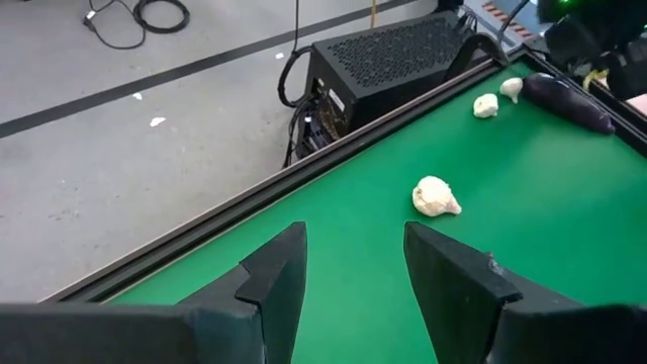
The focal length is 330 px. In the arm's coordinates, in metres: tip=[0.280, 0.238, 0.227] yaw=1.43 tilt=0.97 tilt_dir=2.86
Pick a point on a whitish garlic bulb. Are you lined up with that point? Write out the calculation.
Whitish garlic bulb: at (435, 200)
Going straight down, the gripper lands at: (289, 347)
Gap right in the image ~ 0.151 m
Gap up in the image ~ 0.149 m
Image right, in the arm's axes = (cos(yaw), sin(yaw)) = (cos(1.43), sin(1.43)) = (0.140, 0.990)
Image up, in the arm's axes = (-sin(yaw), cos(yaw)) = (-0.990, 0.140)
Move = gap right * image right + gap up * image up = 0.151 * (0.140, 0.990) + 0.149 * (-0.990, 0.140) = (-0.126, 0.170) m
Target = tip + move = (0.280, 0.238) + (-0.126, 0.170) = (0.154, 0.408) m
Length of the move = sqrt((-0.126)**2 + 0.170**2) = 0.212 m
Lined up (within 0.02 m)? 0.212 >= 0.02, so no
